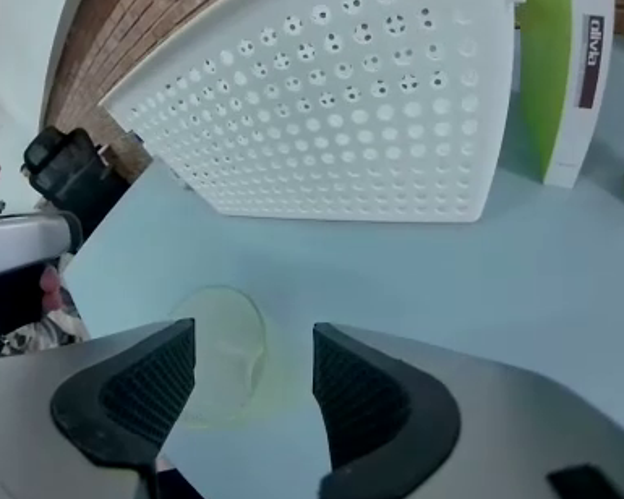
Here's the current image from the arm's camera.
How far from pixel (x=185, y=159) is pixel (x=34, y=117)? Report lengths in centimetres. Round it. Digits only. 312
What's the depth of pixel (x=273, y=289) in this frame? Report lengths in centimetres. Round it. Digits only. 25
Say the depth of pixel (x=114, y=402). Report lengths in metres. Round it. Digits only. 0.04
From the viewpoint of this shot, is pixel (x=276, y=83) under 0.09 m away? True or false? false
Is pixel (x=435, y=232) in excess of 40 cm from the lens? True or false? false
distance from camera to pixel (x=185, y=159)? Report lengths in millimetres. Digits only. 219
